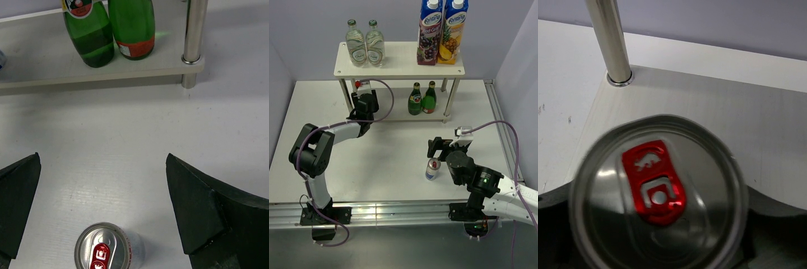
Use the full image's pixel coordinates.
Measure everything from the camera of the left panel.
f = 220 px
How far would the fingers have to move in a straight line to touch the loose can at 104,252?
97 mm.

